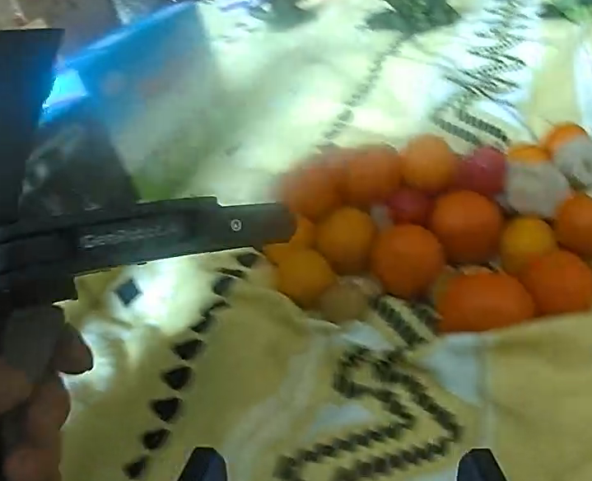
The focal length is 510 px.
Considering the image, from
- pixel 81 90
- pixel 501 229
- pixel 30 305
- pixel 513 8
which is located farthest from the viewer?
pixel 513 8

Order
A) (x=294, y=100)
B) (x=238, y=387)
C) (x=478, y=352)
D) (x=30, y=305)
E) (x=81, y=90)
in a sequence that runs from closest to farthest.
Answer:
(x=30, y=305) → (x=478, y=352) → (x=238, y=387) → (x=81, y=90) → (x=294, y=100)

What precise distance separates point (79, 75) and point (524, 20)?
593 mm

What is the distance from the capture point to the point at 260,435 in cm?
20.2

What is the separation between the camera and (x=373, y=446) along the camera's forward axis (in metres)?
0.19

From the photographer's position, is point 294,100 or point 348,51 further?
point 348,51

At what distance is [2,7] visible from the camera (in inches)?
61.10

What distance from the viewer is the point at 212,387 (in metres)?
0.25

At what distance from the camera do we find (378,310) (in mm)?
275

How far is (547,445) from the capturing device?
0.555ft

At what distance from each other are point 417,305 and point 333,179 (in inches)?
4.12

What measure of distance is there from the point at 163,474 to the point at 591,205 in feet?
0.86

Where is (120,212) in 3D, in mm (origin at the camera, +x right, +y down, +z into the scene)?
(-57, -10, 158)

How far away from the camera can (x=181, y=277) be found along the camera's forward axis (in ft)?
1.11

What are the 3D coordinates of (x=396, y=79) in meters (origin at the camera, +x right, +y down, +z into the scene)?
(0.101, -0.173, 0.510)

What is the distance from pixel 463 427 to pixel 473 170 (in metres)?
0.15

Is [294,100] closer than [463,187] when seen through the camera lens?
No

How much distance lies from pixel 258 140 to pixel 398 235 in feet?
0.81

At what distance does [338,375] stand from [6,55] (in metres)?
0.20

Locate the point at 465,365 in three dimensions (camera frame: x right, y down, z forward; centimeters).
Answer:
(7.7, 5.5, 21.7)

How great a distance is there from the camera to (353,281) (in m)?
0.30

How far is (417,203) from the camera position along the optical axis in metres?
0.29

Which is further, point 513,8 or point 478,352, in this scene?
point 513,8
